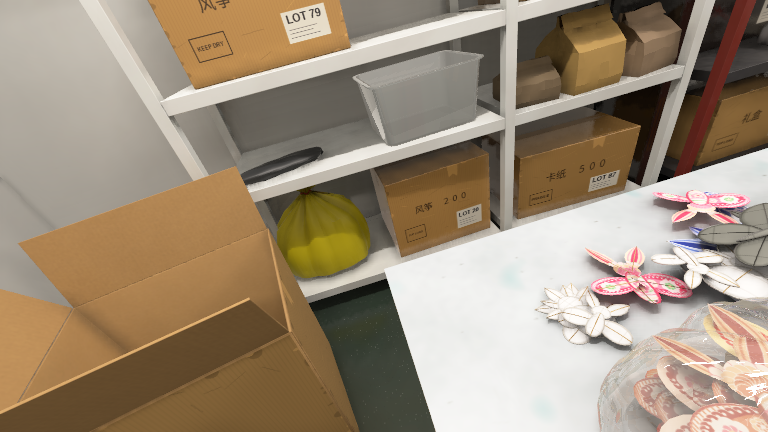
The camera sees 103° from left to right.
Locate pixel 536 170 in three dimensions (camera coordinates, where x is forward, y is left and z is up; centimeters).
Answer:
(125.0, -61.5, 18.4)

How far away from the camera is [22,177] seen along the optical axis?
4.065 ft

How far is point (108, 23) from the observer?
0.704 metres

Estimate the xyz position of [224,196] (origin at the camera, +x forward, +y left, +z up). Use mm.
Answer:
(823, 424, 52)

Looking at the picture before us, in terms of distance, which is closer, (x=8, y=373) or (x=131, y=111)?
(x=8, y=373)

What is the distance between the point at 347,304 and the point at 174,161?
0.964m

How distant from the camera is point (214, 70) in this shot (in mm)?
840

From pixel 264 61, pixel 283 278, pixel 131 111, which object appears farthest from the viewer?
pixel 131 111

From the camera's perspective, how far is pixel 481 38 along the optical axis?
1.333m

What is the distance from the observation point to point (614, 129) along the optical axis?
4.063 feet

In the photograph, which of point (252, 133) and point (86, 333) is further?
point (252, 133)

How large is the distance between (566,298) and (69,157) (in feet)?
5.714

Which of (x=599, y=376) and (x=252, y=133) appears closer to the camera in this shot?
(x=599, y=376)

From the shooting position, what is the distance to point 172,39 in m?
0.785

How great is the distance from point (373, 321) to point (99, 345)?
826mm

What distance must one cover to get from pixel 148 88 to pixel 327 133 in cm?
63.7

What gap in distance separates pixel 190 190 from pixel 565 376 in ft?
2.821

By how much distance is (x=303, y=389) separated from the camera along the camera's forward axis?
0.656m

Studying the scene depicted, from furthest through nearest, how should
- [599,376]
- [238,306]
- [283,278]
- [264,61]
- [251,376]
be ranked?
[264,61] → [283,278] → [251,376] → [238,306] → [599,376]

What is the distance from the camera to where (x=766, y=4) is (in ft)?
4.314

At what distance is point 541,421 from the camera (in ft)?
0.827

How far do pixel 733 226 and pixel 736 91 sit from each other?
1545 millimetres

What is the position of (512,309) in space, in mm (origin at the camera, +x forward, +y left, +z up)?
(341, -141, -103)
